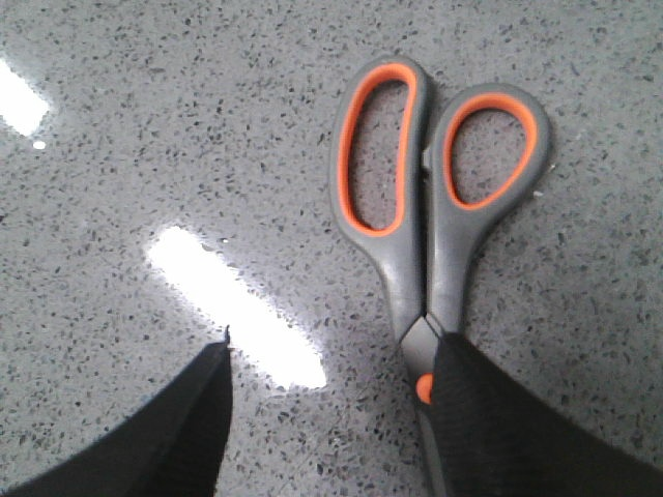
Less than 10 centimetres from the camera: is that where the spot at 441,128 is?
No.
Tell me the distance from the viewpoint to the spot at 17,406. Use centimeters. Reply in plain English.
I'd say 20.6 centimetres.
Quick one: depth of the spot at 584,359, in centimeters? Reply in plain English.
It's roughly 17.4 centimetres from the lens.
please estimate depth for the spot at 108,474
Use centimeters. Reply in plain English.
I'd say 6.7 centimetres.
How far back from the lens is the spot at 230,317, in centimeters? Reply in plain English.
It's roughly 19.7 centimetres from the lens.
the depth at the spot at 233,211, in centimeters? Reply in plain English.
Roughly 20.4 centimetres from the viewpoint.
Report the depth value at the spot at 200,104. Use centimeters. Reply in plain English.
Maybe 21.4 centimetres.
